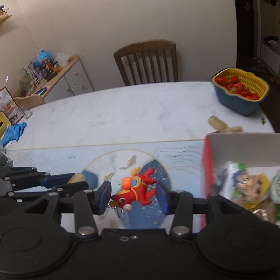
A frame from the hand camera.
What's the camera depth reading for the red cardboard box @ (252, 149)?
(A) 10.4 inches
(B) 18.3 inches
A
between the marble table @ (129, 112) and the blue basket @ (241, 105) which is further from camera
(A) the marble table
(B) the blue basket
A
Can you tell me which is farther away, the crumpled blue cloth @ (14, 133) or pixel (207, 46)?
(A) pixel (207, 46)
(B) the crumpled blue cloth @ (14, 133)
A
